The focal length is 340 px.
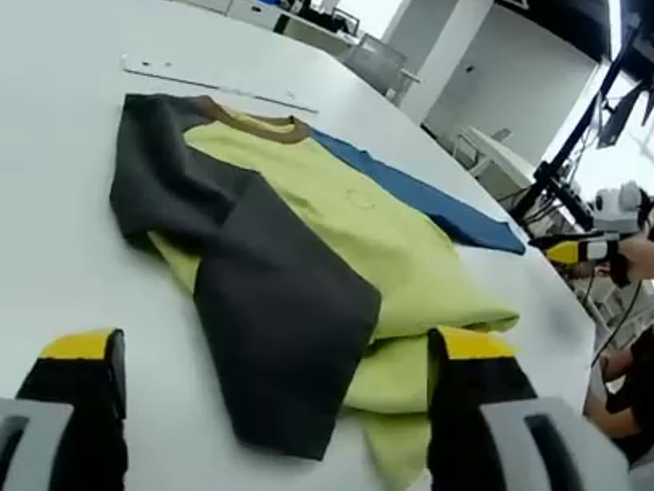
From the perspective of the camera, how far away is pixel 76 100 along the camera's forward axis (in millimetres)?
211

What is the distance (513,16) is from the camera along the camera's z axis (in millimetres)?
3717

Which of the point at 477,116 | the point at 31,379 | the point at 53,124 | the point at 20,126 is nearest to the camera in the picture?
the point at 31,379

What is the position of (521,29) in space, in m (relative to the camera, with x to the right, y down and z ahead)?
(3.079, -2.958, 3.689)

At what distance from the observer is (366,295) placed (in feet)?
0.65

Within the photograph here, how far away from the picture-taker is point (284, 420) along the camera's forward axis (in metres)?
0.13

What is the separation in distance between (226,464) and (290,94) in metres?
0.49

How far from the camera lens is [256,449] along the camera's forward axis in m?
0.13

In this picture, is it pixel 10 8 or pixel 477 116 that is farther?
pixel 477 116

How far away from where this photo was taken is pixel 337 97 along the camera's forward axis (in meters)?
0.62

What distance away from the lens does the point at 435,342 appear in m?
0.11

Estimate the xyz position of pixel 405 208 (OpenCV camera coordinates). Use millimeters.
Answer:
(88, -39, 372)

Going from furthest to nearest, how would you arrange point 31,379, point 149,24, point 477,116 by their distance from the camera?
point 477,116
point 149,24
point 31,379

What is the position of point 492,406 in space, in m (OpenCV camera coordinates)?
(0.043, 0.043, 0.073)

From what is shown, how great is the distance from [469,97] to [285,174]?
16.992 ft

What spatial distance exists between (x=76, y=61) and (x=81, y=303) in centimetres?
29.5

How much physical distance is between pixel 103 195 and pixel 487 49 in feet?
18.17

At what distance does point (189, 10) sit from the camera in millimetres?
666

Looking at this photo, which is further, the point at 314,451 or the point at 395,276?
the point at 395,276

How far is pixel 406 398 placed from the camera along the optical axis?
0.16 m

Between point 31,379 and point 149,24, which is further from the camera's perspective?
point 149,24

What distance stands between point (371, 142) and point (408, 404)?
424 millimetres

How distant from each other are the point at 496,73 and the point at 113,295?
5.39 metres
